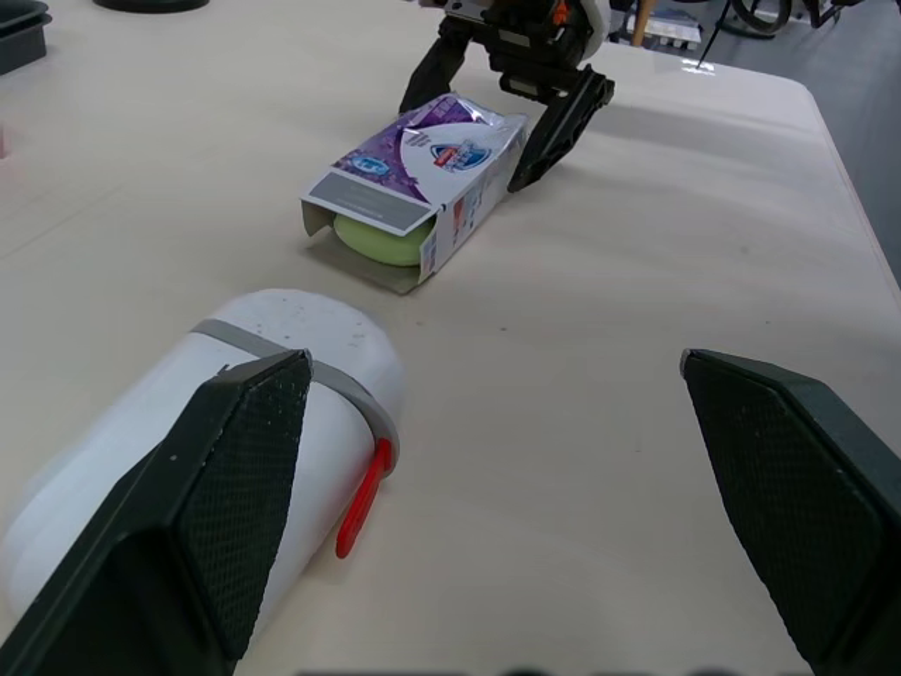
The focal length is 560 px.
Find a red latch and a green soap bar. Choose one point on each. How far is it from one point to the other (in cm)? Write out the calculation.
Red latch: pixel (380, 465), depth ≈ 14.7 cm
Green soap bar: pixel (392, 249), depth ≈ 22.4 cm
Difference across the image ≈ 6.9 cm
Depth difference = 22.4 − 14.7 = 7.7 cm
Total distance = √(difference across the image² + depth difference²) = √(6.9² + 7.7²) = 10.3 cm
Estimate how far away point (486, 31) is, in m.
0.30
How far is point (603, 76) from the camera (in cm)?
29.6
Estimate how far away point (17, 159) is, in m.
0.27
